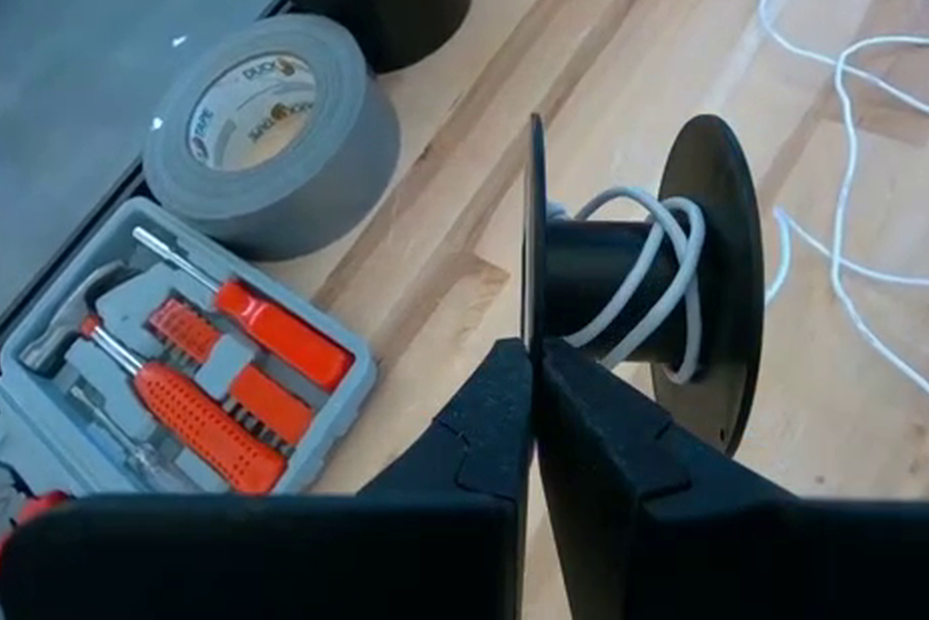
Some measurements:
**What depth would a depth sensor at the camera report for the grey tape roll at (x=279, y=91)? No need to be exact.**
Its depth is about 0.39 meters.

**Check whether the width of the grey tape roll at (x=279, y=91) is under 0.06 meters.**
no

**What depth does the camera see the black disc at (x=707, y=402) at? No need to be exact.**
I'd say 0.12 meters.

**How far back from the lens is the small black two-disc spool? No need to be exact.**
Around 0.13 meters.

